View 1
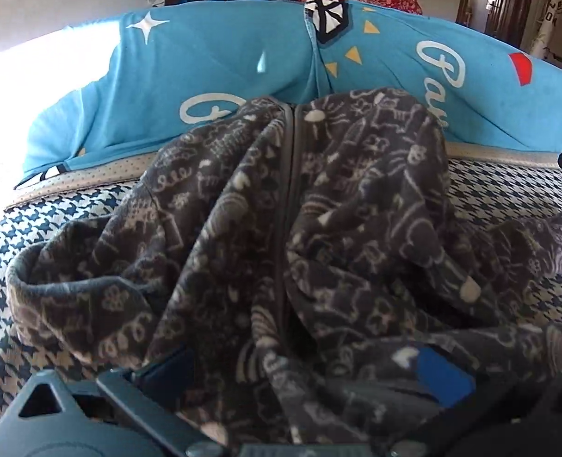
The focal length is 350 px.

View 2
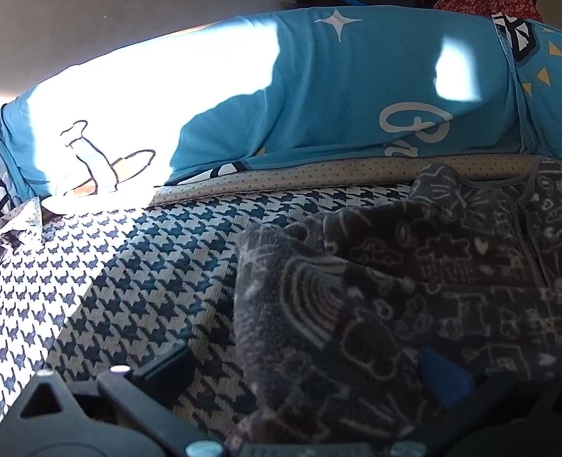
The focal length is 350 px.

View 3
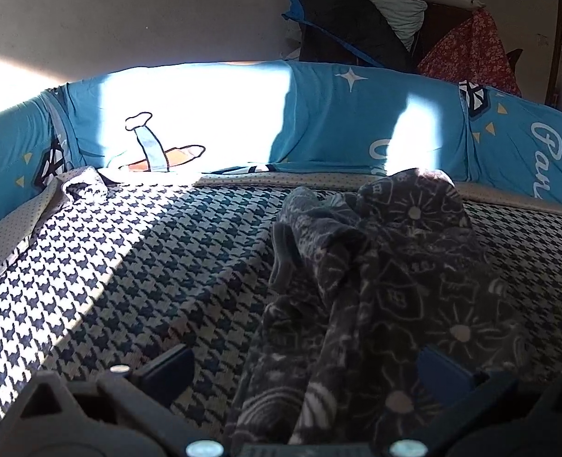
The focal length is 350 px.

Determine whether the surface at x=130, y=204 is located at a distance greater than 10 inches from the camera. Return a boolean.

true

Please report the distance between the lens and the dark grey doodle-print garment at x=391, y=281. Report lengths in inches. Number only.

9.3

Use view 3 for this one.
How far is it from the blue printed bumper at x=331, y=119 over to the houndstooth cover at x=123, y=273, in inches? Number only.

13.9

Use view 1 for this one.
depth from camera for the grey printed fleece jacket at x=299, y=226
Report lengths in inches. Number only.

9.8

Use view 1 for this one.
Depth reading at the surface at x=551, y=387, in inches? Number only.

2.5

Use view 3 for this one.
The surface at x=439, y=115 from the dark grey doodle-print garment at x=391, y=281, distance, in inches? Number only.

14.4

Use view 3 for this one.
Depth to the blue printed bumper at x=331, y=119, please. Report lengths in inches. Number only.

19.4

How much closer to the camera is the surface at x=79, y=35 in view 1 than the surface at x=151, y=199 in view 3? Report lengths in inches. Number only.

5.0

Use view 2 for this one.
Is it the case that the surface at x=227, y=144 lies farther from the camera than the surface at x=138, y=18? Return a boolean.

false

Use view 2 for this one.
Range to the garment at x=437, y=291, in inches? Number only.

7.3

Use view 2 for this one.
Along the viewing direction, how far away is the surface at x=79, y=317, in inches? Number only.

9.2

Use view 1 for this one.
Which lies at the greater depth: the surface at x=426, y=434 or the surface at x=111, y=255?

surface at x=111, y=255

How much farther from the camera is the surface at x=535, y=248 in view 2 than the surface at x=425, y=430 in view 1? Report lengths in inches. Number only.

5.4

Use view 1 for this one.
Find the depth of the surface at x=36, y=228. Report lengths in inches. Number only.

12.2

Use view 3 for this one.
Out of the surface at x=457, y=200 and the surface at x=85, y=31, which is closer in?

surface at x=457, y=200

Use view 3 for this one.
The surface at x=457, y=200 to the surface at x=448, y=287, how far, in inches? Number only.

6.7

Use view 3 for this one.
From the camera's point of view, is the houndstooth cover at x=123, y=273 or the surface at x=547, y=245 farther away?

surface at x=547, y=245

